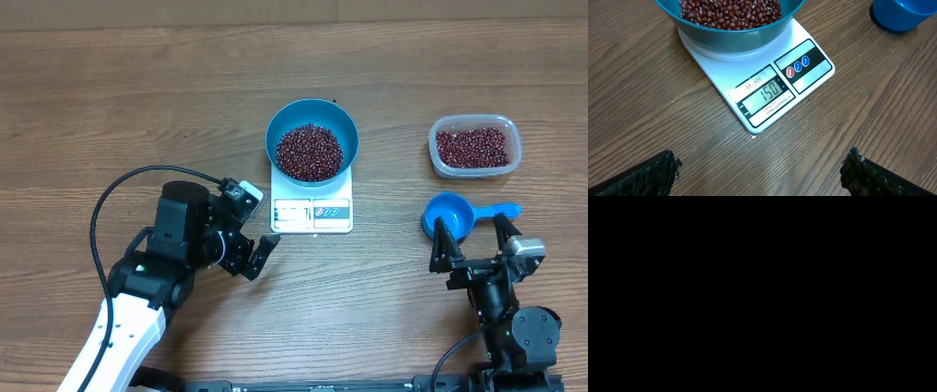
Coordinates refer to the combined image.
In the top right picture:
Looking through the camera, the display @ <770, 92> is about 22.6 centimeters away.
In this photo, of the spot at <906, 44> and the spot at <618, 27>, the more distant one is the spot at <906, 44>.
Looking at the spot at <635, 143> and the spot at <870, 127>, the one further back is the spot at <870, 127>.
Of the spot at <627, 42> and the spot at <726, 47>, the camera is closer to the spot at <726, 47>.
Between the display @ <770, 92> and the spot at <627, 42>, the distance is 21.3 centimeters.
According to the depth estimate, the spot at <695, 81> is 23.8 centimeters from the camera.
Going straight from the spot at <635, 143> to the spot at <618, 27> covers 17.2 centimeters.
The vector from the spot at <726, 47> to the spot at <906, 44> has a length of 30.3 centimeters.
